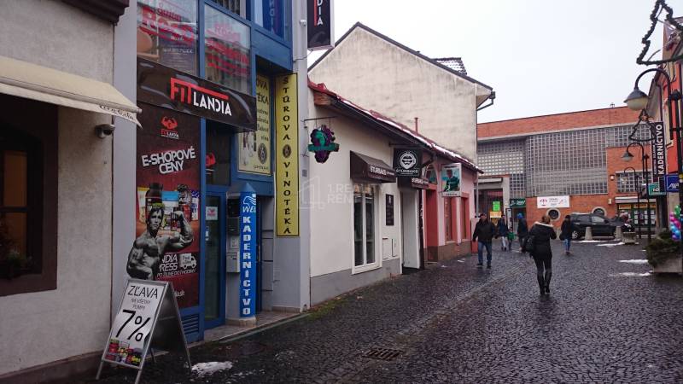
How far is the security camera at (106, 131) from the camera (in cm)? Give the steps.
Opposite edges: (94, 128), (115, 128)
Physical size ~ 22.9 cm
Apparent size = 115 - 94 = 21 px
Focal length ~ 500 px
Depth = focal length * physical size / apparent size = 500 * 22.9 / 21 = 545.2 cm
